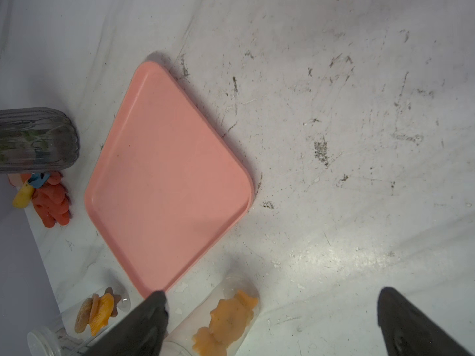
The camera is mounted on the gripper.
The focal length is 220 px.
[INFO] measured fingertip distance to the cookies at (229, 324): 0.19 m
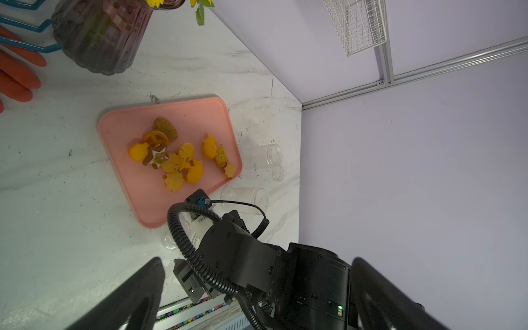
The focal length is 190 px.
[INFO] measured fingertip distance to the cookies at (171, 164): 0.36 m
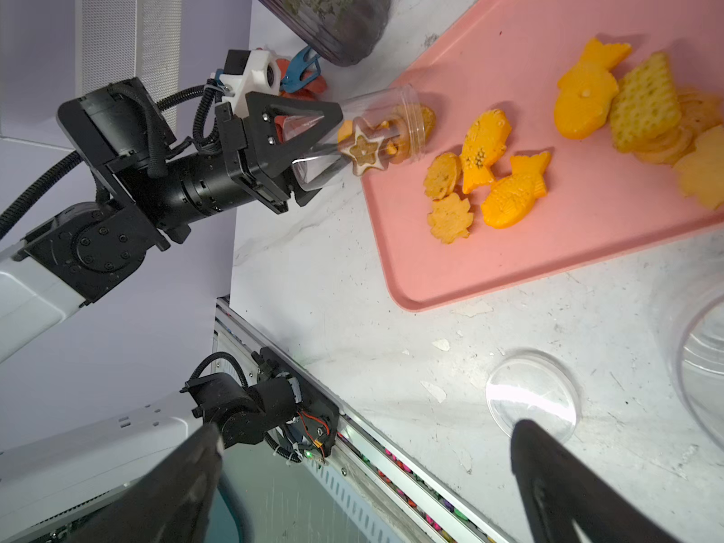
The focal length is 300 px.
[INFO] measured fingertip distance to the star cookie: 0.23 m
